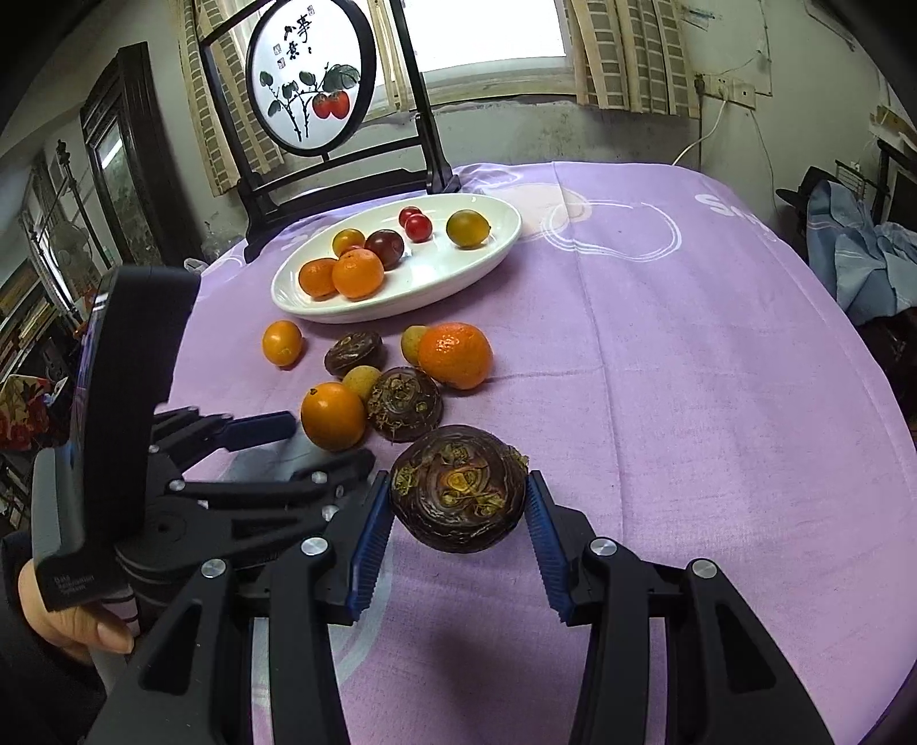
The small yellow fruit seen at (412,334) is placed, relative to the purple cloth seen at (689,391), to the left in this shot.
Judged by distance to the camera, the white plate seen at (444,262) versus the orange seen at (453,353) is farther.
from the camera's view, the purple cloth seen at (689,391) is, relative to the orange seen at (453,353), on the right.
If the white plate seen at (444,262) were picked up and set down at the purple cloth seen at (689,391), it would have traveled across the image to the right.
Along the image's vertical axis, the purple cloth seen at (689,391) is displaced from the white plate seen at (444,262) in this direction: down.
